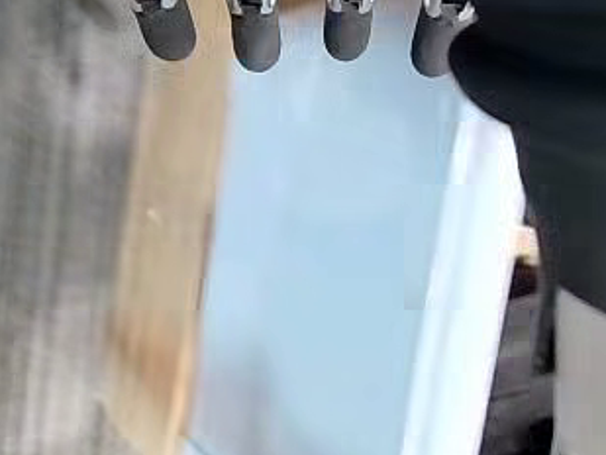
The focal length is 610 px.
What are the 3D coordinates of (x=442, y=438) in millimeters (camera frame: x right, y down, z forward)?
(60, 90, 273)

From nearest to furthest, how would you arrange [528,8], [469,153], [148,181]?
[528,8]
[469,153]
[148,181]

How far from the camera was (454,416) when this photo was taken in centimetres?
27.1

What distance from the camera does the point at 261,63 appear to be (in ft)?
0.63

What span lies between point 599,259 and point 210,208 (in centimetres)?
45.3

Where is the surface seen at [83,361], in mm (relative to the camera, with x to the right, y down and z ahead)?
(-236, 144, 669)

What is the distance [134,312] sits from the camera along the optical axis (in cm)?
61.2

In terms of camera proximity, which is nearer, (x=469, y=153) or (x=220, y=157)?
(x=469, y=153)

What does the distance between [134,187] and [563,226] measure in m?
0.61

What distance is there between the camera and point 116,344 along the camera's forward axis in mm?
640

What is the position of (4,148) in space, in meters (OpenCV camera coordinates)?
(-0.284, -0.076, 0.579)

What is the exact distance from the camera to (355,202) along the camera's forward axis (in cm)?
36.2

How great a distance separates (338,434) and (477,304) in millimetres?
143

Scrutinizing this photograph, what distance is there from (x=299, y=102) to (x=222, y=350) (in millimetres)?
199

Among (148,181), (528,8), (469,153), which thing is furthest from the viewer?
(148,181)

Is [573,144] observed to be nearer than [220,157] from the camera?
Yes

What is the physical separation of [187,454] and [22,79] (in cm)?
37.3

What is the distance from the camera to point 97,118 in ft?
2.03

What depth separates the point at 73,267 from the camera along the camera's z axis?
25.17 inches

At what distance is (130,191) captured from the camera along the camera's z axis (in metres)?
0.64

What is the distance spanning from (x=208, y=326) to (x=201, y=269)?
0.05 m

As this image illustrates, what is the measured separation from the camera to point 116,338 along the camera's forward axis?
0.64 metres
